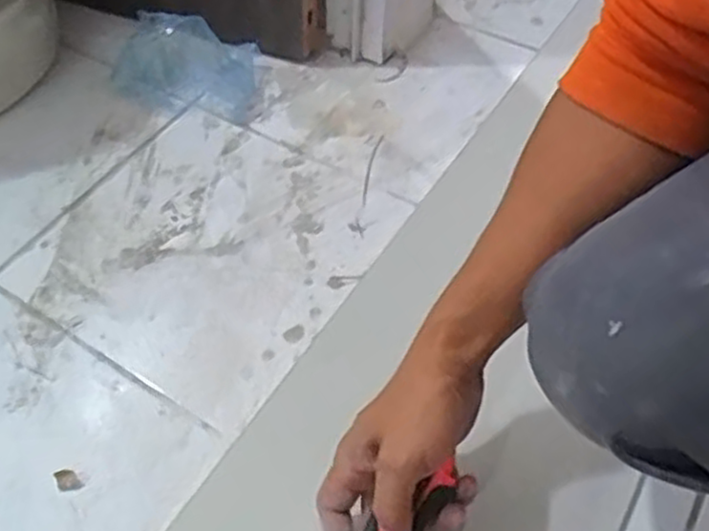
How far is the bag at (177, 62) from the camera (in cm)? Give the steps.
Opposite edges: (115, 60), (259, 87)
Real span ~ 16.9 cm
Span in the image = sqrt((259 - 115)**2 + (87 - 60)**2) = 147 px
Focal length ~ 740 px
Distance = focal length * real span / span in the image = 740 * 16.9 / 147 = 85.1 cm
